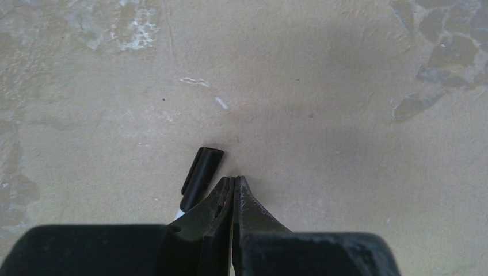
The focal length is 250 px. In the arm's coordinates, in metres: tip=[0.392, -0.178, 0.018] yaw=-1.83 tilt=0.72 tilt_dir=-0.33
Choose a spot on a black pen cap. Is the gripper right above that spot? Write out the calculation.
Black pen cap: at (209, 156)
Spot straight below the gripper: (235, 178)
Offset right in the image ≈ -0.016 m
Offset up in the image ≈ 0.016 m
Image right, in the arm's axes = (cos(yaw), sin(yaw)) = (cos(-1.83), sin(-1.83)) = (-0.256, -0.967)
Image up, in the arm's axes = (-sin(yaw), cos(yaw)) = (0.967, -0.256)
Move = offset right × image right + offset up × image up = -0.016 × (-0.256, -0.967) + 0.016 × (0.967, -0.256) = (0.020, 0.011) m
Goal = tip + move = (0.392, -0.178) + (0.020, 0.011) = (0.412, -0.167) m
Length of the move = √(0.020² + 0.011²) = 0.023 m
Lined up (within 0.02 m)? 0.023 ≥ 0.02, so no
